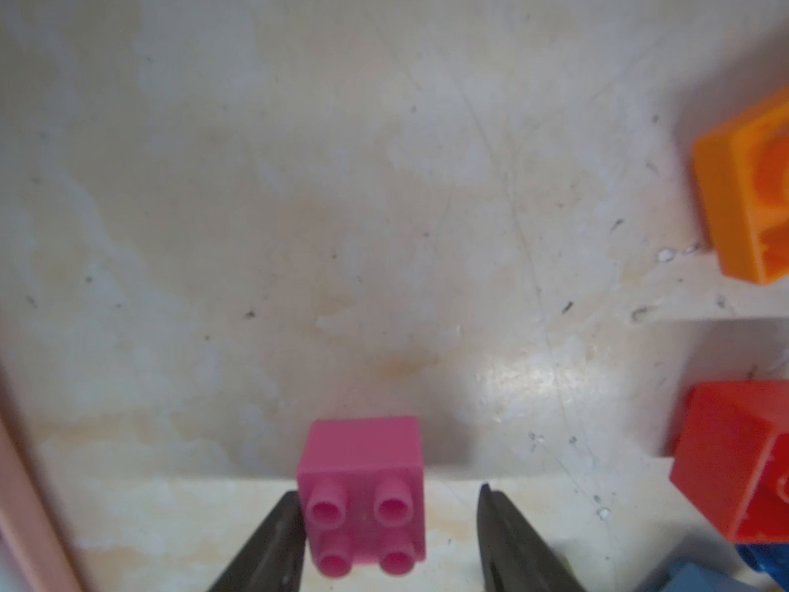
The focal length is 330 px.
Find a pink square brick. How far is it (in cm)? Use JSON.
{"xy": [361, 459], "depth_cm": 8.1}
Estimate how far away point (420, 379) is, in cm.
9.1
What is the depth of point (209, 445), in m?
0.099
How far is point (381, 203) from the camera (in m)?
0.077
